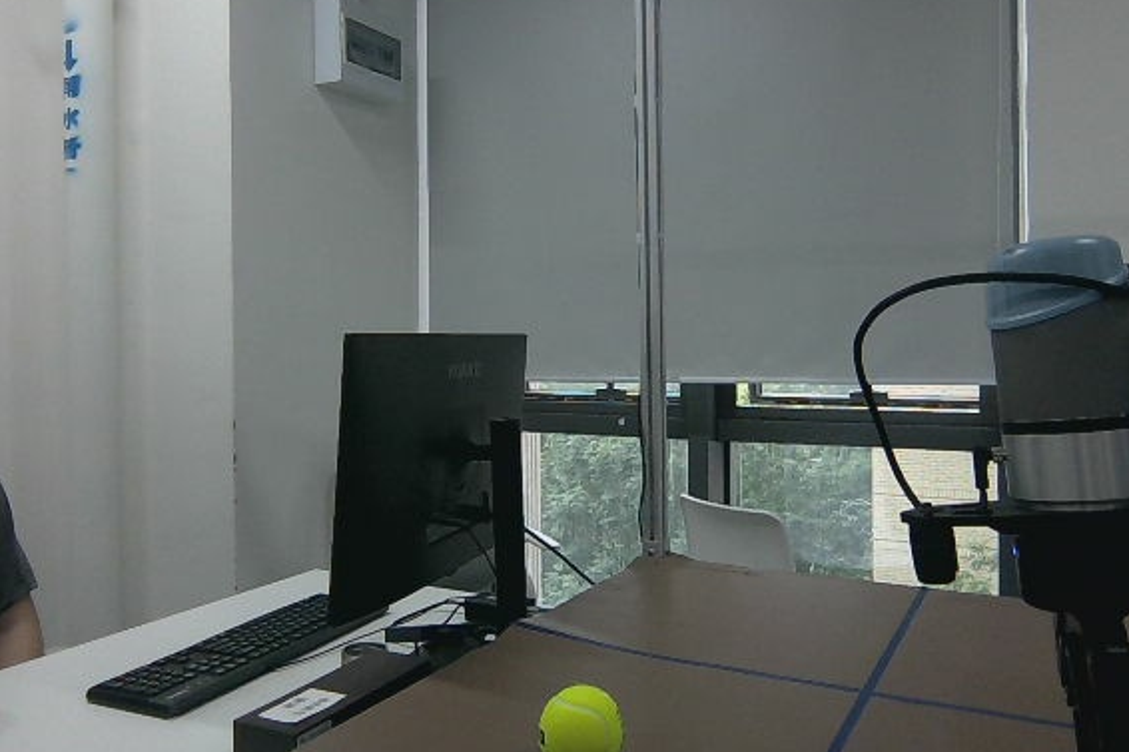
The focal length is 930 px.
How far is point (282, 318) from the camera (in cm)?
234.6
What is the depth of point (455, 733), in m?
0.792
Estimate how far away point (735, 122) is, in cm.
247.0
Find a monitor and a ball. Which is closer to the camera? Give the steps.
Monitor: pixel (427, 497), depth ≈ 113.1 cm
Ball: pixel (583, 735), depth ≈ 69.7 cm
Compare the depths: 69.7 < 113.1
Answer: ball
